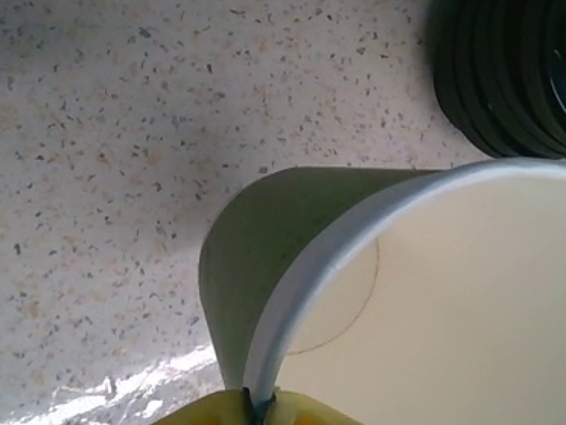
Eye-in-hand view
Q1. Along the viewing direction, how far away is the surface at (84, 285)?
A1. Roughly 23.1cm

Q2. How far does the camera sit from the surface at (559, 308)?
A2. Roughly 13.4cm

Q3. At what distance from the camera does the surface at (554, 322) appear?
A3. Roughly 13.6cm

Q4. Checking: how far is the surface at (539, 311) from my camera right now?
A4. Roughly 13.9cm

